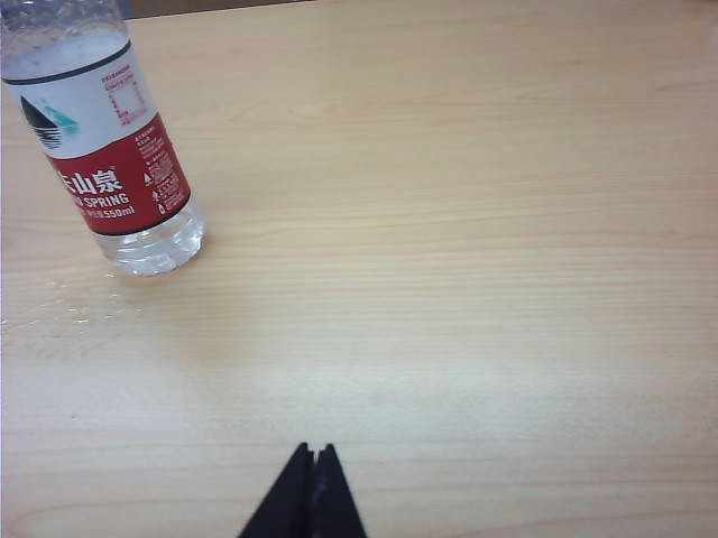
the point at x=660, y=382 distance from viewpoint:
226 millimeters
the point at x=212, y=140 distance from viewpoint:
465 millimeters
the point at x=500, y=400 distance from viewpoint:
228 millimeters
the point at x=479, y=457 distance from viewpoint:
208 millimeters
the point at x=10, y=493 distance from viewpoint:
219 millimeters
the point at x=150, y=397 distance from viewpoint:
251 millimeters
